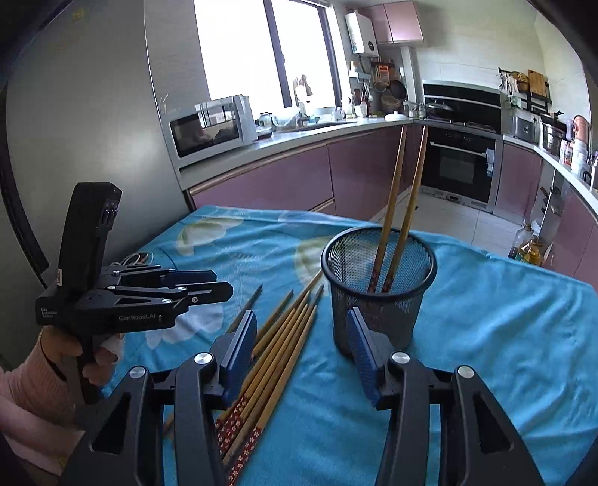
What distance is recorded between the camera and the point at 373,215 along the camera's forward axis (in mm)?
1703

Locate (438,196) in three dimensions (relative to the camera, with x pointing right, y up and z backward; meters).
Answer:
(1.441, 0.647, -2.023)

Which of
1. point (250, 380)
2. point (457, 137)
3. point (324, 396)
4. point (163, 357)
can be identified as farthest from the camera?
point (457, 137)

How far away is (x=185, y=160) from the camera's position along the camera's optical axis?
2.646 feet

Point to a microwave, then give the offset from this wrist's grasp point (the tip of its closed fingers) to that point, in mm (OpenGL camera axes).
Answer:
[209,131], offset (-382, 574, -678)

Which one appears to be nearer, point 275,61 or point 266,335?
point 266,335

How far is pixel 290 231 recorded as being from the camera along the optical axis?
406 mm

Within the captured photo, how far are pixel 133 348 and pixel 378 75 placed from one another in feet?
9.801

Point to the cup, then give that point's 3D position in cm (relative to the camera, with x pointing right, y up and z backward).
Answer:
[378,299], at (4.9, -2.6, -13.7)

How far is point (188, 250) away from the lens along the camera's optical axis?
422 mm

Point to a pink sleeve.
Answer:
(34, 385)

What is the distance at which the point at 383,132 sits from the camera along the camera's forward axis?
1439 mm

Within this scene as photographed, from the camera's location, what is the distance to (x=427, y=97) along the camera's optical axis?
177.9 centimetres

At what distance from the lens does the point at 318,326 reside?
24.3 centimetres

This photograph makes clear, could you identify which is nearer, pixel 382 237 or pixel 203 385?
pixel 203 385

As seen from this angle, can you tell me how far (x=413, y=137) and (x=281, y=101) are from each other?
51.97 inches

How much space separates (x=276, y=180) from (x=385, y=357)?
937 millimetres

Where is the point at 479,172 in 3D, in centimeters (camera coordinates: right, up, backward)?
(167.3, 80.8, -153.7)

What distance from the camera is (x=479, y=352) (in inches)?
6.53

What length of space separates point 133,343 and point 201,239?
10.23 inches
